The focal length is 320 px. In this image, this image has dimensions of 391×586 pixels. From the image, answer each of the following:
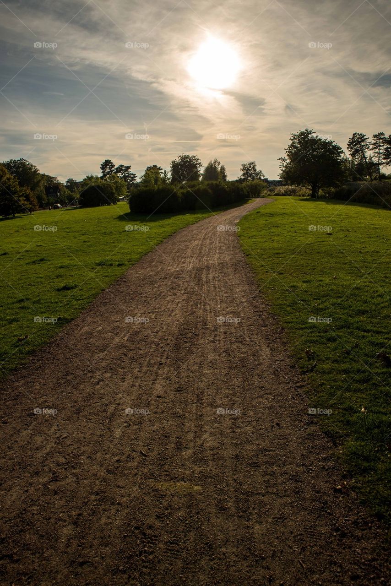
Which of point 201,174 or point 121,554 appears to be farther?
point 201,174

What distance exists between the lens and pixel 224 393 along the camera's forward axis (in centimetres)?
567

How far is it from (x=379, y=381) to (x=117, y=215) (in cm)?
3449

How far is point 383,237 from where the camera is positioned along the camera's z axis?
18.6 meters

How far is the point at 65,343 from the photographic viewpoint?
7930mm

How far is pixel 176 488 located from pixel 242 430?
4.40 ft

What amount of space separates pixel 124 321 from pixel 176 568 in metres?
6.44

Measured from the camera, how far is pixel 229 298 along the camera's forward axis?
1017 cm

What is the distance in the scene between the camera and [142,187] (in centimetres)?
3484

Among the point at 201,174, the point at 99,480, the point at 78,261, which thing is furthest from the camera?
the point at 201,174

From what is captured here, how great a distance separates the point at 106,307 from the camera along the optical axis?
33.1 ft

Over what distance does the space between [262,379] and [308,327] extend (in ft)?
8.52

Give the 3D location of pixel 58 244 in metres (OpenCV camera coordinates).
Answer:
(-9.37, -3.31, 21.88)

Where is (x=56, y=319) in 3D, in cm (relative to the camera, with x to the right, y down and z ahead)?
(-408, 77, 934)

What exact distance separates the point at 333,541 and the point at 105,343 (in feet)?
19.5

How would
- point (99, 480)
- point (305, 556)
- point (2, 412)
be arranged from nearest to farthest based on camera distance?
point (305, 556)
point (99, 480)
point (2, 412)

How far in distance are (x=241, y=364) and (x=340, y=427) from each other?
2233mm

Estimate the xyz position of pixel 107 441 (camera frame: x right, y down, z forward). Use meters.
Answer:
(-1.32, 2.21, 4.76)

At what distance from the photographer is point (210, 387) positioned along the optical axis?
5863 mm

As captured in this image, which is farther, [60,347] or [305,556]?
[60,347]

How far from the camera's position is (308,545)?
3283 millimetres

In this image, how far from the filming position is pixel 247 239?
19984mm

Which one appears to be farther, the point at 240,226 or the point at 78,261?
the point at 240,226
